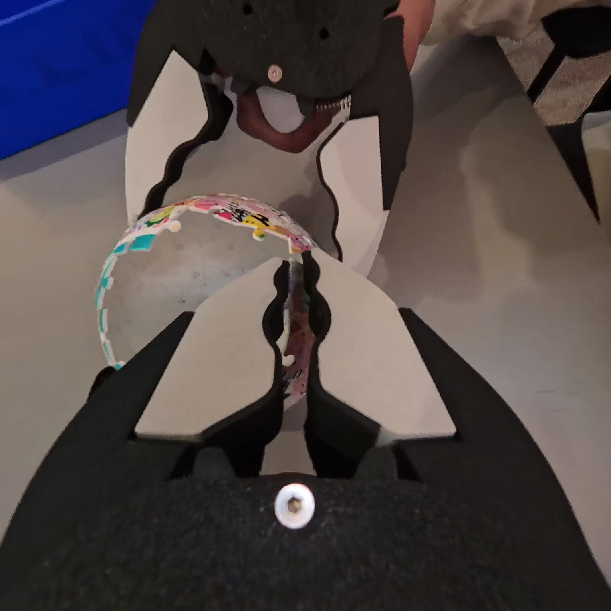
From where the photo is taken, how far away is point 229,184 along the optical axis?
28.2 centimetres

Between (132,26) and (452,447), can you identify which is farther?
(132,26)

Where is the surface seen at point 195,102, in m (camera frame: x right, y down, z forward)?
(-0.048, -0.090, 0.134)

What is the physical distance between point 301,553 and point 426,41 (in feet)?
0.93

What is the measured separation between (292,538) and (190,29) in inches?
6.63

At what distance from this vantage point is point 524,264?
243 mm

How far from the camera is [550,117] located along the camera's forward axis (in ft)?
3.19

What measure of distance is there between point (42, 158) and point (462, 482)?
1.399ft

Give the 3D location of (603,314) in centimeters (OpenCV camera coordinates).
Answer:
(20.8, 0.5, 23.0)

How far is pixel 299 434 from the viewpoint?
0.24 metres

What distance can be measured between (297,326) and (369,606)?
10.3cm

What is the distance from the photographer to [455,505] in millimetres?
52

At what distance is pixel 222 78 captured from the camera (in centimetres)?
15.1

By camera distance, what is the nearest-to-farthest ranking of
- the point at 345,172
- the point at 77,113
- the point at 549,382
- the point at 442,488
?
the point at 442,488 < the point at 345,172 < the point at 549,382 < the point at 77,113

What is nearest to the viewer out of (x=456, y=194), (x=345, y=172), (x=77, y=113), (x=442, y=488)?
(x=442, y=488)

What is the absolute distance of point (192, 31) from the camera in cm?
12.2

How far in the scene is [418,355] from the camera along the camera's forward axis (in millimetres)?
82

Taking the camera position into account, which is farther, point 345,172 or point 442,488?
point 345,172

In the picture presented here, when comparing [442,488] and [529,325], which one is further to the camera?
[529,325]

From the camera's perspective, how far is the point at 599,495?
0.694 feet

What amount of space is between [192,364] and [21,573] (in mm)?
41

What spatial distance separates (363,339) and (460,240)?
20.5 centimetres

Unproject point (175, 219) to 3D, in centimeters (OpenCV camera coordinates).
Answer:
(-5.8, -3.9, 13.9)
